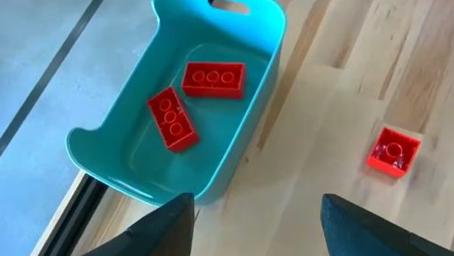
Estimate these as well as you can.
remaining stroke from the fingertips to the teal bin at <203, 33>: 0.268m
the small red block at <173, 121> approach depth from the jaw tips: 0.203m
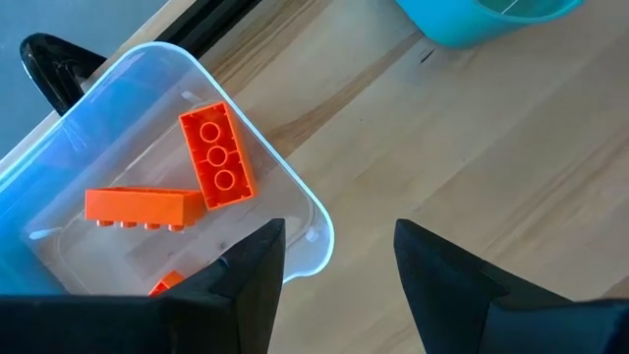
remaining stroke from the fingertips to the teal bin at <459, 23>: 0.089m
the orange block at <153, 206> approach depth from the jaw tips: 0.082m
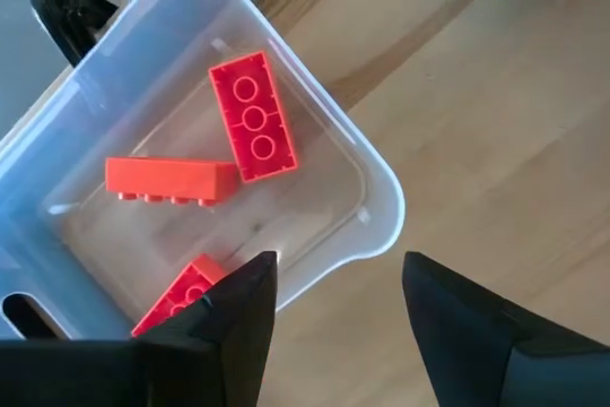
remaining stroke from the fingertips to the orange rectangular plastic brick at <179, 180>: 0.091m
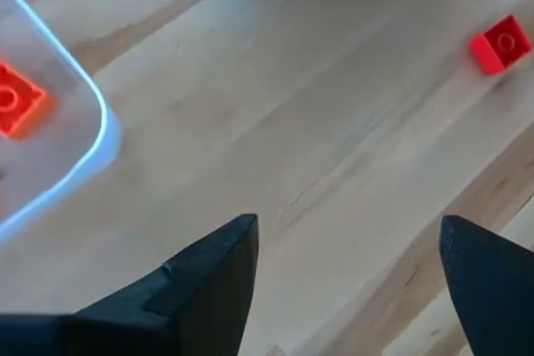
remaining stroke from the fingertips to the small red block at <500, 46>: 0.214m
